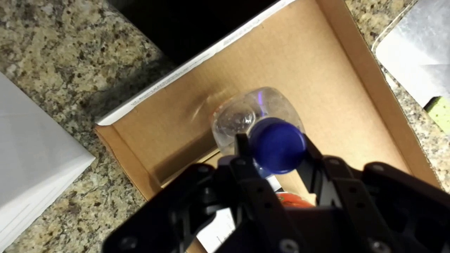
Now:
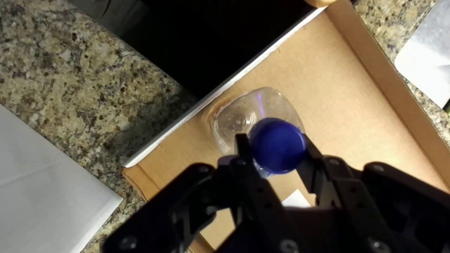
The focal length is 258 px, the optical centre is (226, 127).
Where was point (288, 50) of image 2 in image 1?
[272, 27]
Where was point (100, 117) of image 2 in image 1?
[78, 75]
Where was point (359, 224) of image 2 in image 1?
on the gripper
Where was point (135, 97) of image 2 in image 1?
[114, 58]
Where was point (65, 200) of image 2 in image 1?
[32, 147]
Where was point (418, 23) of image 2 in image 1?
[403, 14]
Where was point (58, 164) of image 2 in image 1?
[31, 115]
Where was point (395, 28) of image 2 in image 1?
[379, 17]
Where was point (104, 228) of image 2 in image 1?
[74, 185]
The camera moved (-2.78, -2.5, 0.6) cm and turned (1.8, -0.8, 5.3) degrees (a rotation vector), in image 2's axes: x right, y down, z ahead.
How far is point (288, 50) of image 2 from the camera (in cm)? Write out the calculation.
In image 1: (272, 27)
Lens distortion: small
With the camera's turn undone = (272, 27) rotated by (-1.8, 0.8, -5.3) degrees = (266, 32)
Shift in x = 266 − 288 = -22 px
Pixels from centre = 266 − 226 = 40 px
Depth = (focal length × move right − pixels from centre × move ahead) / shift = (258 × (-2.78) − 40 × 0.6) / (-22) = (-717.24 − 24) / (-22) = -741.24 / (-22) = 33.7 cm
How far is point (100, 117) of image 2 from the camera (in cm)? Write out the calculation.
In image 1: (78, 75)
Lens distortion: small
With the camera's turn undone = (78, 75) rotated by (-1.8, 0.8, -5.3) degrees = (80, 97)
Shift in x = 80 − 100 = -20 px
Pixels from centre = 80 − 226 = -146 px
Depth = (focal length × move right − pixels from centre × move ahead) / shift = (258 × (-2.78) − (-146) × 0.6) / (-20) = (-717.24 − (-87.6)) / (-20) = -629.64 / (-20) = 31.5 cm
